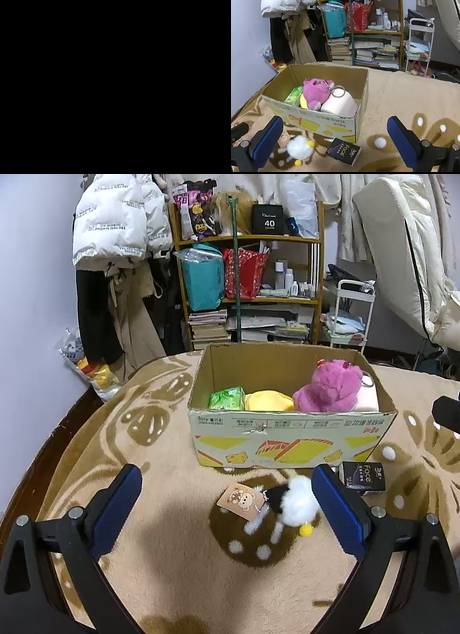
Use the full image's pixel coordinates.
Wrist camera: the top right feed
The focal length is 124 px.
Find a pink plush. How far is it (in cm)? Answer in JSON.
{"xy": [317, 92], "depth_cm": 21.0}
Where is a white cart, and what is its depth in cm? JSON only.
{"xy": [419, 44], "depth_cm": 77.5}
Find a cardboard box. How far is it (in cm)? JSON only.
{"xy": [319, 125], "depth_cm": 24.8}
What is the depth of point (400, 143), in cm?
7.5
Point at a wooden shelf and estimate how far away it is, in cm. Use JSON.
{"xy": [384, 32], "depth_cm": 90.9}
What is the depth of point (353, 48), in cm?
98.8
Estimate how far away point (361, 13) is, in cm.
87.7
